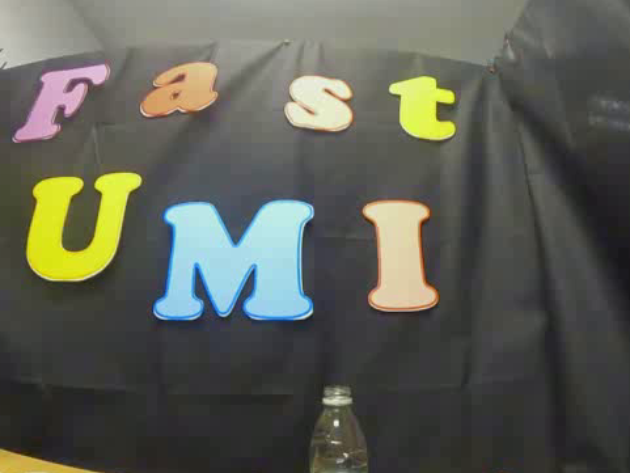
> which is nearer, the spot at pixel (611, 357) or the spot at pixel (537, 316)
spot at pixel (611, 357)
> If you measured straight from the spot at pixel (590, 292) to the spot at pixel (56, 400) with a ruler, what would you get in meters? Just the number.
1.146
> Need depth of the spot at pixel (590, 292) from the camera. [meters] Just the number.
0.747
